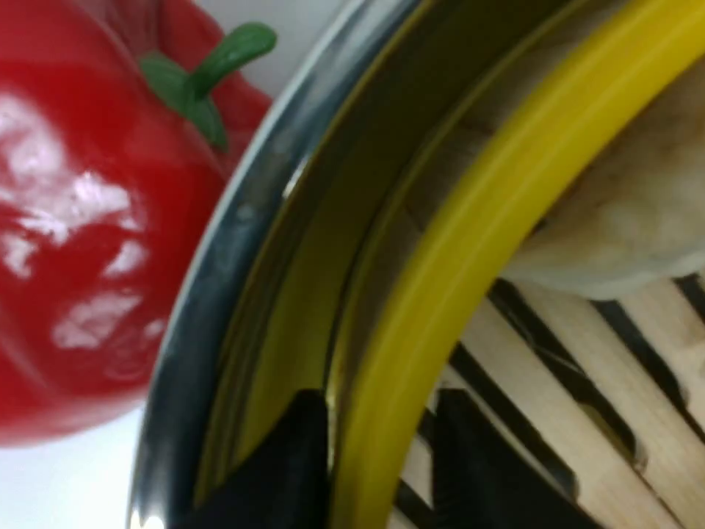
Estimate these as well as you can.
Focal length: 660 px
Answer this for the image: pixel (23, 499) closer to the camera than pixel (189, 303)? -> no
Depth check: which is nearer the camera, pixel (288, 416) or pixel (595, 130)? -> pixel (595, 130)
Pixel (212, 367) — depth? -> 9.9 cm
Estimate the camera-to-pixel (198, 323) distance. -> 9.8 cm
